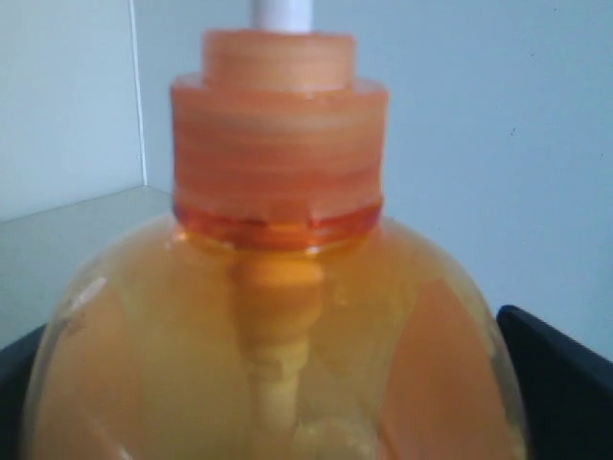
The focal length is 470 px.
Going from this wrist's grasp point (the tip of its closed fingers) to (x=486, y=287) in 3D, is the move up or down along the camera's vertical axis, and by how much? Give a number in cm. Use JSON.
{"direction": "down", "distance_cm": 3.6}

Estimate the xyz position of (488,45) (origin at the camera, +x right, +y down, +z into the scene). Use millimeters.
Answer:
(134, -120, 350)

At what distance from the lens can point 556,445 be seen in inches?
2.56

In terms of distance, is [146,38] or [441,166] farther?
[146,38]

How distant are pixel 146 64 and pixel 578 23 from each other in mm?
488

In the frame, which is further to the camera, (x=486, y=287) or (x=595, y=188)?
(x=486, y=287)

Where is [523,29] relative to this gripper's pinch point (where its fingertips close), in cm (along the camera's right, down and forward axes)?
(15.3, -15.8, 21.2)

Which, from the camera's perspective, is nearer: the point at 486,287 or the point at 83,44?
the point at 486,287

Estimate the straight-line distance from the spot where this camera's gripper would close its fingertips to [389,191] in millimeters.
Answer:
332

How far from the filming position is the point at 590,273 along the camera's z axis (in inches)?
13.94

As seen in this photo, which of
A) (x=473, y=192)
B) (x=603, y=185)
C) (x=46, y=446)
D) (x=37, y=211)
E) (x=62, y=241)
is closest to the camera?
(x=46, y=446)

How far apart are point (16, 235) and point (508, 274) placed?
49.4cm

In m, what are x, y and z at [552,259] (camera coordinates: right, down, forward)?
(0.191, 0.038, 0.368)

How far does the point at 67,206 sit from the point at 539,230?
1.730ft

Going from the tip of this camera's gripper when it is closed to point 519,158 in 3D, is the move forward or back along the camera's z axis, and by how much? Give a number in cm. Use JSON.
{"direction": "forward", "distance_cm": 23.9}

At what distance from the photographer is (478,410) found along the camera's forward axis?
0.07 meters

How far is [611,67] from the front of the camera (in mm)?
307

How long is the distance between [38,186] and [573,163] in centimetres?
55.7

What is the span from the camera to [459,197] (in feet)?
1.31

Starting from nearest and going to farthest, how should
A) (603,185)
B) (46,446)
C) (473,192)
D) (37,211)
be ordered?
(46,446) < (603,185) < (473,192) < (37,211)

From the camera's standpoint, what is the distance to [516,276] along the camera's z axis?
389 millimetres

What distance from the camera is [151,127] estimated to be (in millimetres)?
639

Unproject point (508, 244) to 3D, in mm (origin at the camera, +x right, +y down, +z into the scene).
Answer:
(165, 29, 385)

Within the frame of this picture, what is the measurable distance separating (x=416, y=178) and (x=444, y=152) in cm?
3.6

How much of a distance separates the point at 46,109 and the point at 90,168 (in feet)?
0.29

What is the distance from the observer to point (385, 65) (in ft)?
1.33

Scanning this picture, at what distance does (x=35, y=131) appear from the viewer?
54.9cm
